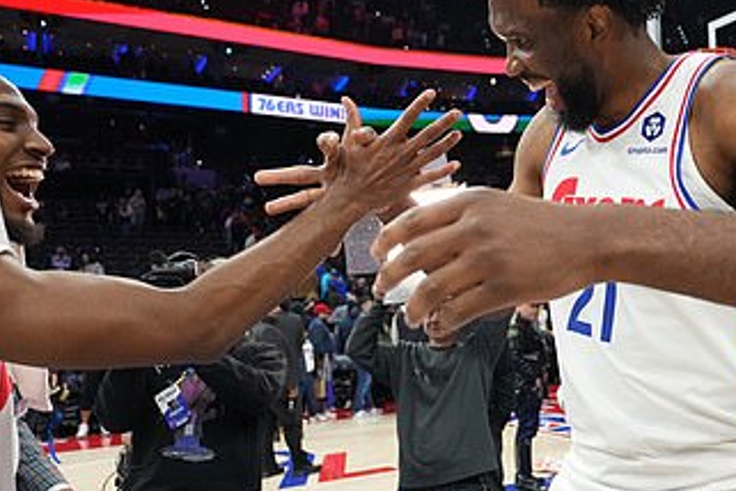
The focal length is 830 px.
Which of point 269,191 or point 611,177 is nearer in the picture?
point 611,177

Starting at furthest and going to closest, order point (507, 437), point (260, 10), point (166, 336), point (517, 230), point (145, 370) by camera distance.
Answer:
point (260, 10) > point (507, 437) > point (145, 370) > point (166, 336) > point (517, 230)

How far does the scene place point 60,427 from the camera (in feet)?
35.2

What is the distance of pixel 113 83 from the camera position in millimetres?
20265

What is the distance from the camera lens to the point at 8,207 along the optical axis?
1.83 m

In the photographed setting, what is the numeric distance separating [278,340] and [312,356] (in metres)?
7.95

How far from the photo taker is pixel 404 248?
0.88m

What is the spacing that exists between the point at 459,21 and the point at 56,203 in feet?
47.6

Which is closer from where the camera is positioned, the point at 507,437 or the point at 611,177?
the point at 611,177

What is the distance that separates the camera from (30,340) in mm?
1255

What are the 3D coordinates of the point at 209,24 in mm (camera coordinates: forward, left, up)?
(21360, 3888, 5453)

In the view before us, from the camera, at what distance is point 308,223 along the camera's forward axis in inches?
57.3

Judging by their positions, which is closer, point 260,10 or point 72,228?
point 72,228

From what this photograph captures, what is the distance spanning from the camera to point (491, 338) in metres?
4.20

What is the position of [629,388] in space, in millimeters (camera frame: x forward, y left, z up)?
(1579, -512, -281)

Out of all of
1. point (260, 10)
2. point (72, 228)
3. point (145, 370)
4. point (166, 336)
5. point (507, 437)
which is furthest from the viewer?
point (260, 10)

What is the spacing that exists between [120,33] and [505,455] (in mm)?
17423

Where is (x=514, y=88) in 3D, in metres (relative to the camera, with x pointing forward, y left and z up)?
(27.67, -4.90, 5.17)

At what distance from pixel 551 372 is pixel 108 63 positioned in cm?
1413

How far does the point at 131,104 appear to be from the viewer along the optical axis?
23275mm

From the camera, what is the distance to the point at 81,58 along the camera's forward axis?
21416 millimetres

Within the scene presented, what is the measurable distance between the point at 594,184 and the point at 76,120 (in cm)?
2327

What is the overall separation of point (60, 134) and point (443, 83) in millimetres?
11835
